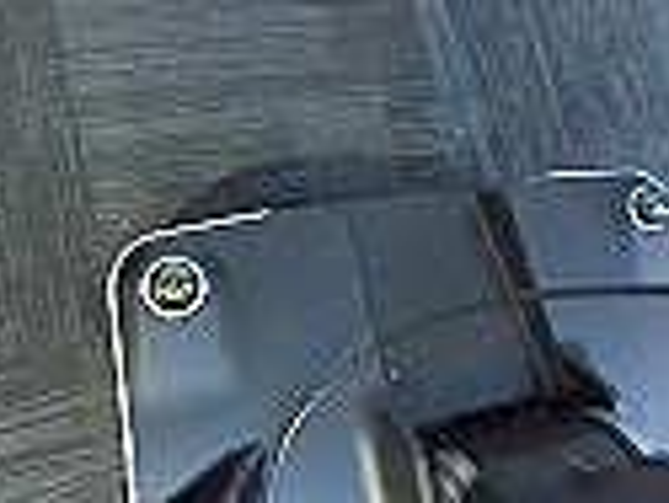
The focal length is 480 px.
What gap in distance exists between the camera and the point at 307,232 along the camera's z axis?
0.468 m

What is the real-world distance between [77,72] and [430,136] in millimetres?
559

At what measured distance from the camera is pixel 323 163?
0.770 meters

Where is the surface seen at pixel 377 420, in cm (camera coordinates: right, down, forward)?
(3.8, 15.0, 42.2)

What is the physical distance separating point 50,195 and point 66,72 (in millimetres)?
182

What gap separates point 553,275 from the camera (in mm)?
522

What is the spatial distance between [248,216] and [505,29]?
726 mm

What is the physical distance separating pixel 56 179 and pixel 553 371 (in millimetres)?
666

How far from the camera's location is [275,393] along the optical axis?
41.3 centimetres

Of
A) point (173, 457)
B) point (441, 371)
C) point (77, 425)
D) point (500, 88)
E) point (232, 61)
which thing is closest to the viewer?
point (173, 457)

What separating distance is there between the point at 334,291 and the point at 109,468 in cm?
41.0

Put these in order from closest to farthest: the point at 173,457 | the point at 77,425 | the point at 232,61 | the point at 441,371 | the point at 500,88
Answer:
the point at 173,457 → the point at 441,371 → the point at 77,425 → the point at 232,61 → the point at 500,88

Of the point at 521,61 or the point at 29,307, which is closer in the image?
the point at 29,307

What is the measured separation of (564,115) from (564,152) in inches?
2.97

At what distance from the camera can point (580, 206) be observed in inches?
21.98

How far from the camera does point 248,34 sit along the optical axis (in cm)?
77.0

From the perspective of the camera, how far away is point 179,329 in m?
0.406

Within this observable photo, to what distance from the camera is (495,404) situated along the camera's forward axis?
1.583 feet

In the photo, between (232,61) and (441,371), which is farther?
(232,61)

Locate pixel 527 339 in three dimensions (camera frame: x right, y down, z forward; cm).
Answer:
(20.6, 9.5, 51.6)

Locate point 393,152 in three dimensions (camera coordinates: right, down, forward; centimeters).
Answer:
(9.8, -16.5, 81.0)

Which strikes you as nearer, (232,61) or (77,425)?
(77,425)

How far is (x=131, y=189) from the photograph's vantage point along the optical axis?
0.675 metres
